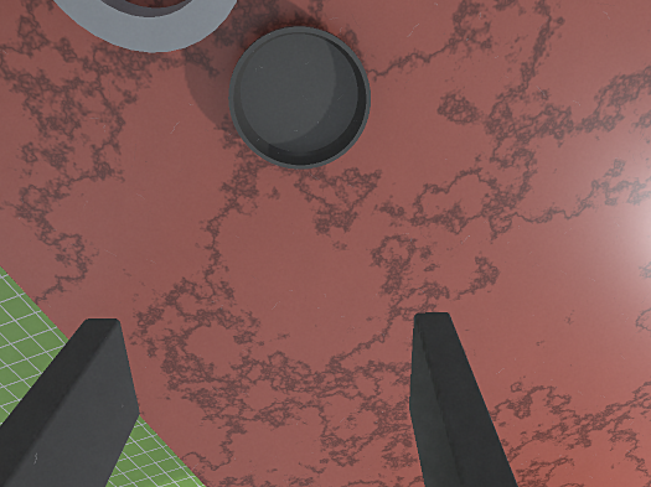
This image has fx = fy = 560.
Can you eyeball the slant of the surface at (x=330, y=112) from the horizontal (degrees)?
0 deg
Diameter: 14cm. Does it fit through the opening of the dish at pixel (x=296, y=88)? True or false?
false
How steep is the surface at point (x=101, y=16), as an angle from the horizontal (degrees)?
0 deg
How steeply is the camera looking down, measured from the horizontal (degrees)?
57 deg
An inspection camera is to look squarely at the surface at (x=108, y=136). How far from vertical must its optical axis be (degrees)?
0 deg
